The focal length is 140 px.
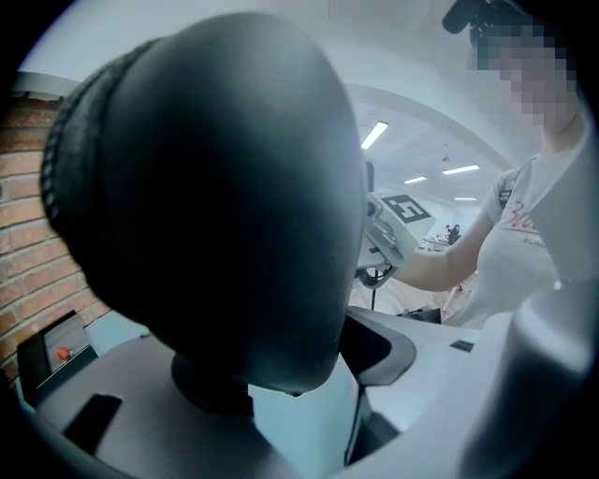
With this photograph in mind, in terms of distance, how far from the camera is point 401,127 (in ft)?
5.726

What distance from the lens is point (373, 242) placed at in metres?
0.150

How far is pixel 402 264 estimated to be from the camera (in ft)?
0.449

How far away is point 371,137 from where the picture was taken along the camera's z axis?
225.9 centimetres

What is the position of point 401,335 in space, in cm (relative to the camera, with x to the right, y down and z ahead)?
(5.6, 5.2, 5.7)

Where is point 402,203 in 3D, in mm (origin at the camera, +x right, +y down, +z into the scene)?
(140, -47, 159)

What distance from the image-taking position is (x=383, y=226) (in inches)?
5.97

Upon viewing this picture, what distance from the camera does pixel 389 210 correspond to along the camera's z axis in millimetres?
150

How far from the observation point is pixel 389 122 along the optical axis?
5.665ft

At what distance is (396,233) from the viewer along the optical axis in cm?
14.5

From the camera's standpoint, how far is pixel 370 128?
2047mm
